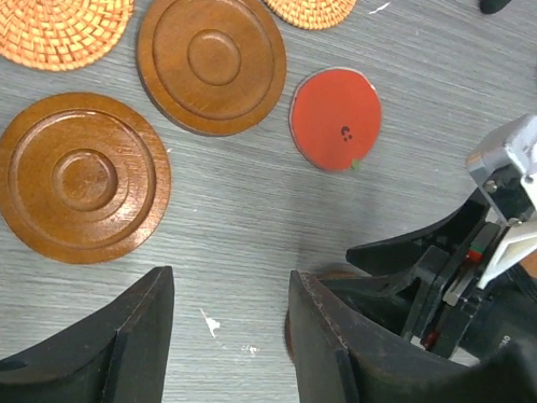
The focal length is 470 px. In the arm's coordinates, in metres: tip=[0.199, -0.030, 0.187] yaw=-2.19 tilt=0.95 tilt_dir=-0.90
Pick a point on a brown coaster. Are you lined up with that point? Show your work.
Brown coaster: at (210, 50)
Going straight down, the gripper lands at: (139, 251)
Gap right in the picture ≈ 0.049 m
Gap up in the picture ≈ 0.142 m
Picture right, in the arm's axes = (cos(yaw), sin(yaw)) = (cos(-2.19), sin(-2.19)) = (-0.580, -0.814)
Picture up, in the arm's axes = (-sin(yaw), cos(yaw)) = (0.814, -0.580)
Move = gap right · picture right + gap up · picture up = 0.049 · (-0.580, -0.814) + 0.142 · (0.814, -0.580) = (0.087, -0.122) m
Target = tip + move = (0.199, -0.030) + (0.087, -0.122) = (0.286, -0.152) m
Distance to move = √(0.087² + (-0.122)²) = 0.150 m
Lined up (within 0.02 m)? 0.150 ≥ 0.02, so no
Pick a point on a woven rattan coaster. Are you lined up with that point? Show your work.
Woven rattan coaster: at (45, 8)
Going straight down, the gripper lands at: (139, 251)
Gap right in the picture ≈ -0.060 m
Gap up in the picture ≈ 0.153 m
Picture right, in the arm's axes = (cos(yaw), sin(yaw)) = (cos(-2.19), sin(-2.19)) = (-0.580, -0.814)
Picture up, in the arm's axes = (-sin(yaw), cos(yaw)) = (0.814, -0.580)
Move = gap right · picture right + gap up · picture up = -0.060 · (-0.580, -0.814) + 0.153 · (0.814, -0.580) = (0.159, -0.040) m
Target = tip + move = (0.199, -0.030) + (0.159, -0.040) = (0.358, -0.070) m
Distance to move = √(0.159² + (-0.040)²) = 0.164 m
Lined up (within 0.02 m)? 0.164 ≥ 0.02, so no
